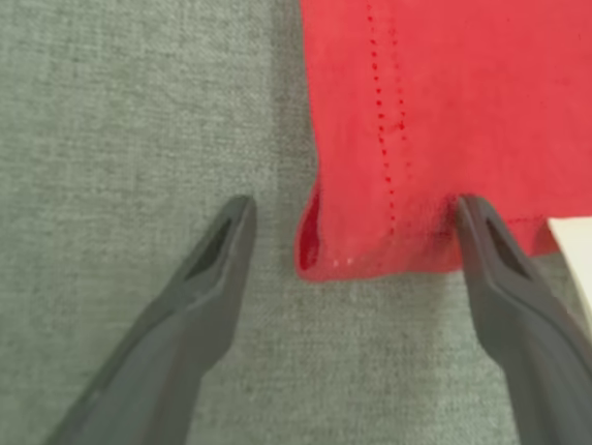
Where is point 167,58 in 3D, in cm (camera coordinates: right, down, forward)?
(-2.4, -3.1, 9.5)

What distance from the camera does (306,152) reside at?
0.099 m

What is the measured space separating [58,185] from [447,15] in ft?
0.282

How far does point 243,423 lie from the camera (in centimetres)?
9.6

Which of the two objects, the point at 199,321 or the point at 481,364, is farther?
the point at 481,364

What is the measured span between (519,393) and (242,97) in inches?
2.73

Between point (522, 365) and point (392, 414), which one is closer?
point (522, 365)

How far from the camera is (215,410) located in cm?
9.5

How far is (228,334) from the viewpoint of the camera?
8.7 centimetres

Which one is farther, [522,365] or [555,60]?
[555,60]

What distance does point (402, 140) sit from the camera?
99mm

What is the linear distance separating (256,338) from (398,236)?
1.27 inches

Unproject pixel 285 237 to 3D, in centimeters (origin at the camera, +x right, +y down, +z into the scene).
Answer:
(-0.2, 0.3, 9.7)

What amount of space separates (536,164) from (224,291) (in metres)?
0.072

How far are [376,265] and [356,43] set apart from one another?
0.147 feet

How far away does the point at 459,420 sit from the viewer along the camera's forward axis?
10.3 centimetres

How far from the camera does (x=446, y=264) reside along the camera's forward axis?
0.102 m

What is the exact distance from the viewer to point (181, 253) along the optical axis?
9.4 cm

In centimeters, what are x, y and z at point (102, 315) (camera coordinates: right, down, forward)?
(-3.3, 1.5, 9.2)

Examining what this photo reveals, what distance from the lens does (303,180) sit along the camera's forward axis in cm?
9.8
